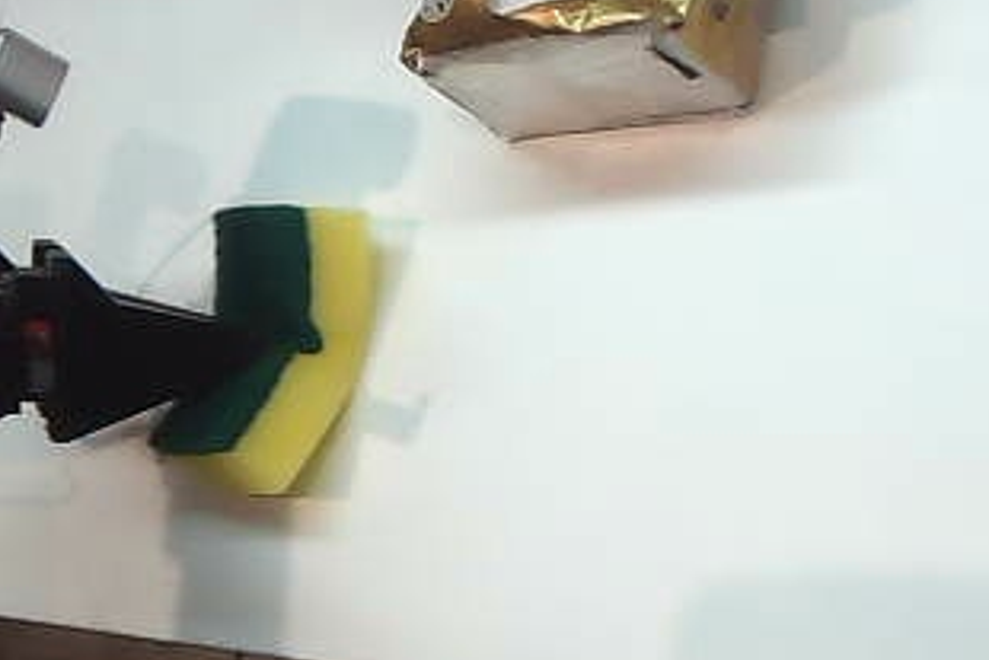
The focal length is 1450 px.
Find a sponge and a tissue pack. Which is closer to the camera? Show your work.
Sponge: at (291, 263), depth: about 50.9 cm
Tissue pack: at (639, 55), depth: about 40.1 cm
Comparison: 40.1 < 50.9
Answer: tissue pack
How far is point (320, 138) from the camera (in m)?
0.544
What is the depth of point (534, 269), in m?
0.464
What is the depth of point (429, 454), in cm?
47.8
